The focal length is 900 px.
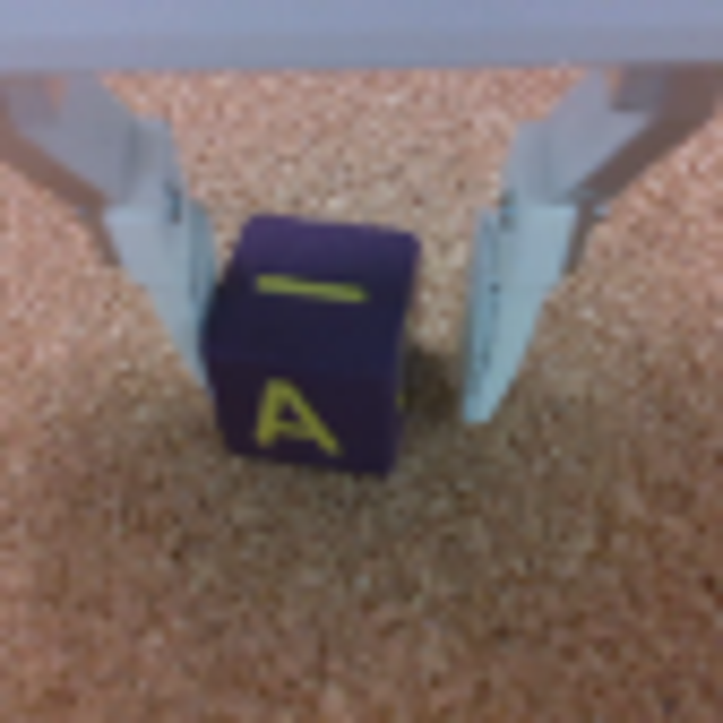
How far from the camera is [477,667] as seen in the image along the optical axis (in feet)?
0.505

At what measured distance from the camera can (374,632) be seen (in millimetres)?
158

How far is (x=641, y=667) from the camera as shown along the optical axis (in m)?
0.153

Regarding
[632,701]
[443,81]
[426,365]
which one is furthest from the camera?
[443,81]

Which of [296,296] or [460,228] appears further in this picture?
[460,228]

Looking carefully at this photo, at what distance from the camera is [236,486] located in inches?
6.91

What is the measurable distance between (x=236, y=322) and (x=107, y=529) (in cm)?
4.6

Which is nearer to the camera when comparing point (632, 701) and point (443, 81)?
point (632, 701)

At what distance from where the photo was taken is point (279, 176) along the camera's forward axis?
0.226 m

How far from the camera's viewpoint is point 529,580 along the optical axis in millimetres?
163

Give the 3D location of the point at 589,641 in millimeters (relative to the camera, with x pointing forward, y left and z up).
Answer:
(156, -38, -48)

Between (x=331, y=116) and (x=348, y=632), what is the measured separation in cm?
13.9

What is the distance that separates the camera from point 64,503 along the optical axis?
0.571 ft

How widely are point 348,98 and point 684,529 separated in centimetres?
14.2

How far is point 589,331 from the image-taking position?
19.5 cm

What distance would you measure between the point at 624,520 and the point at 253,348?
0.076 m

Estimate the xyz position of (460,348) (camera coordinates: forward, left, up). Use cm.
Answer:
(19.2, -1.9, 0.3)

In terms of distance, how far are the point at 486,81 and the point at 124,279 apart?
11.1 cm

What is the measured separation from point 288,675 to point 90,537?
0.151 feet

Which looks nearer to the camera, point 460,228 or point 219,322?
point 219,322

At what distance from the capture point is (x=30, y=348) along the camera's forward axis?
0.196 metres

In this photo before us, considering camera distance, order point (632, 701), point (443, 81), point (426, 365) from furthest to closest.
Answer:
point (443, 81) > point (426, 365) > point (632, 701)

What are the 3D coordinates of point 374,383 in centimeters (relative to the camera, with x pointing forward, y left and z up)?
(16.6, -0.1, -0.4)
